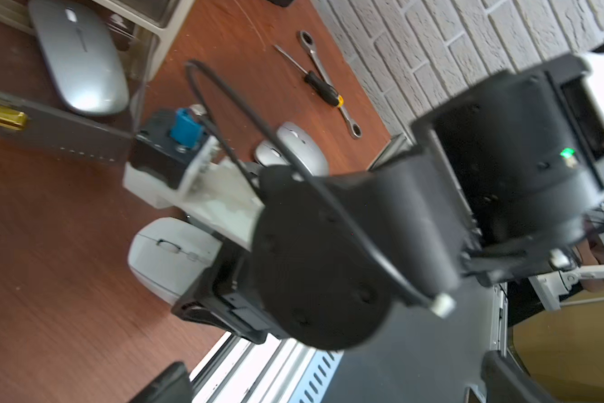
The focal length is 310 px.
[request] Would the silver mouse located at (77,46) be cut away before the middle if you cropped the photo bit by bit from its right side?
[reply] no
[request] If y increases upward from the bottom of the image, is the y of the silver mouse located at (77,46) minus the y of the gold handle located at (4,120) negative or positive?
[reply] positive
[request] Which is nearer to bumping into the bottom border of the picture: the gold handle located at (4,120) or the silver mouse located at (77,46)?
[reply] the gold handle
